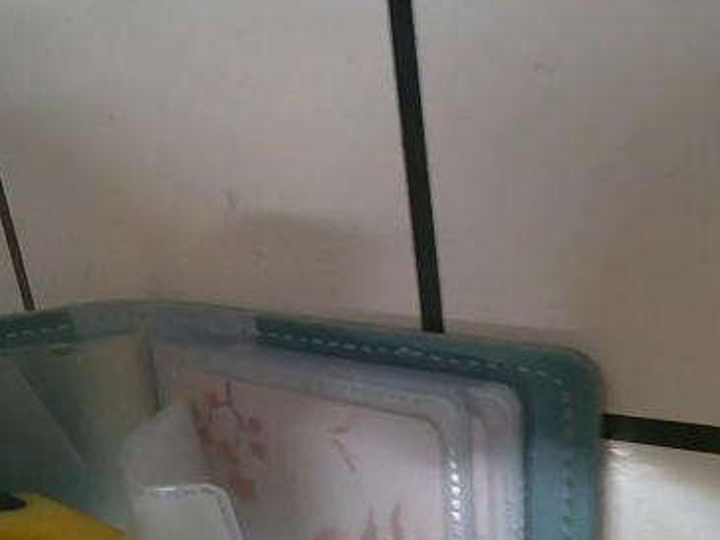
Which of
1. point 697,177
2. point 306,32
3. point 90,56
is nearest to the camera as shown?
point 697,177

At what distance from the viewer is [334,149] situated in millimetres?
118

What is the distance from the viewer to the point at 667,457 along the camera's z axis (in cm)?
10.2

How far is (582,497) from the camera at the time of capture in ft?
0.351

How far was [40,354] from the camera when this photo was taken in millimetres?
148

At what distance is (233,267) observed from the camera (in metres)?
0.135

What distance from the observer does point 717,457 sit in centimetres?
9.8

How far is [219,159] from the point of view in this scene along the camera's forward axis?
13.0 centimetres

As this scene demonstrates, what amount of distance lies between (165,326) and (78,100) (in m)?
0.044

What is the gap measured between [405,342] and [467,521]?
0.092 feet

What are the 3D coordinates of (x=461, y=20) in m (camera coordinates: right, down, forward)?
(0.013, -0.031, 0.102)

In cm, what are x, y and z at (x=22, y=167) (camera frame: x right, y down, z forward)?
(-6.7, -2.0, 15.9)

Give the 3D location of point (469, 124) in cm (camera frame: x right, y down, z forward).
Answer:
(1.4, -1.9, 10.5)

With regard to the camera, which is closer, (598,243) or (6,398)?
(598,243)

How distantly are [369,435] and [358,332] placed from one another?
1.6 cm

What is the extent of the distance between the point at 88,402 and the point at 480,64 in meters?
0.095

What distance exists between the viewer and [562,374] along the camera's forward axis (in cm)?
10.4

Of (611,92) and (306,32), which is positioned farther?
(306,32)

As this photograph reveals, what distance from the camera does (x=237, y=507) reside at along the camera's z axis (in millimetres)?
138

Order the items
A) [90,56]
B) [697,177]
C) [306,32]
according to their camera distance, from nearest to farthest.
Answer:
1. [697,177]
2. [306,32]
3. [90,56]

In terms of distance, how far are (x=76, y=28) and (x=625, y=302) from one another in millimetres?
103

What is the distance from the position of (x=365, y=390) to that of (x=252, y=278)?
2.9 centimetres

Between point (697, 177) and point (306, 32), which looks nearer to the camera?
point (697, 177)
